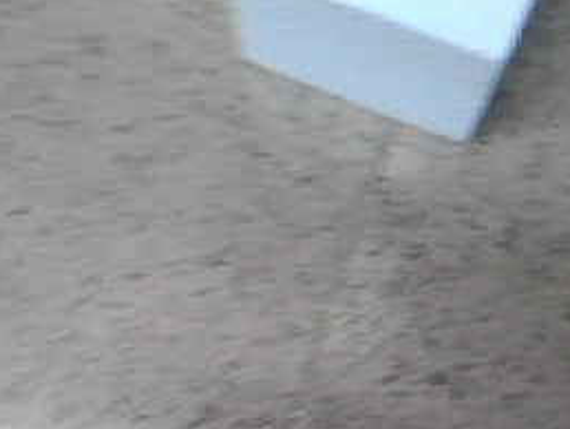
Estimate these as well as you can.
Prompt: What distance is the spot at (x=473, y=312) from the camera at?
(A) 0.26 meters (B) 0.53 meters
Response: A

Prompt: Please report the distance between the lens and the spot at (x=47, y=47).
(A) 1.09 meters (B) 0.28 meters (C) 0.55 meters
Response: B

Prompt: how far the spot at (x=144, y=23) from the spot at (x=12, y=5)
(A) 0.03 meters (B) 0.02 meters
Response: A

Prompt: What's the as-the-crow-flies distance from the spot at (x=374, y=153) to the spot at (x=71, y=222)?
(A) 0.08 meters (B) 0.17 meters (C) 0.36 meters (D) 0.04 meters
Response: A

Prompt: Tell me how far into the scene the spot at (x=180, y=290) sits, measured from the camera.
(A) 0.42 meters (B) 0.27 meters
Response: B

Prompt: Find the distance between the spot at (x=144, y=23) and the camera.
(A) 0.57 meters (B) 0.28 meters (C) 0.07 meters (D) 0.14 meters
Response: B

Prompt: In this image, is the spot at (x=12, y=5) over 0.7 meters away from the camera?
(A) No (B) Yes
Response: A

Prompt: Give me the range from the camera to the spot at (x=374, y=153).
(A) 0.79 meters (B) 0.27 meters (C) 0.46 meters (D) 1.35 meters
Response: B

